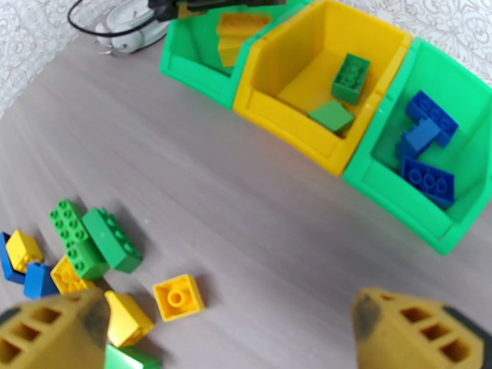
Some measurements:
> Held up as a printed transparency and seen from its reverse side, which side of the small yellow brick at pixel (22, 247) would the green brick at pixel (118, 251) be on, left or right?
left
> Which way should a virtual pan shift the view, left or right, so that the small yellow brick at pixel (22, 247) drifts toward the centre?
left
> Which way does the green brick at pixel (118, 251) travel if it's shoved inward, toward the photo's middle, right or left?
right
